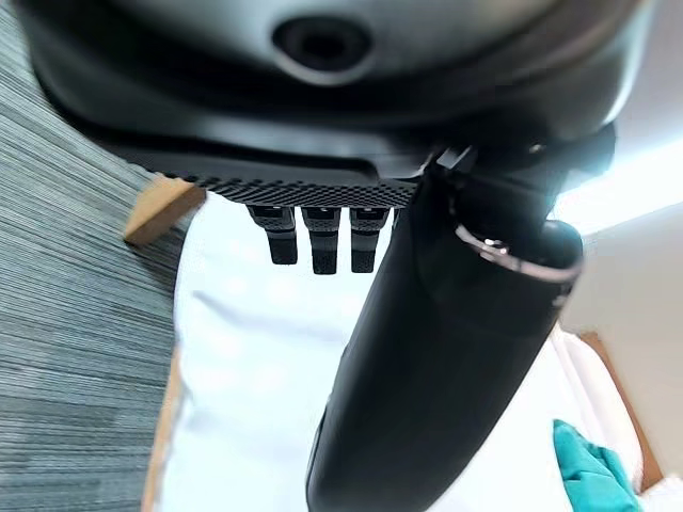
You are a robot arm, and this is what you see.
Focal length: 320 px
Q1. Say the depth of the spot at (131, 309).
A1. About 26.7in.

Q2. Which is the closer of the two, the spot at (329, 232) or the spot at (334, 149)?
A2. The spot at (334, 149).

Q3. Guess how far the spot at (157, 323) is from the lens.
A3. About 27.9in.

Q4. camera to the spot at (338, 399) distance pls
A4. About 2.9in.

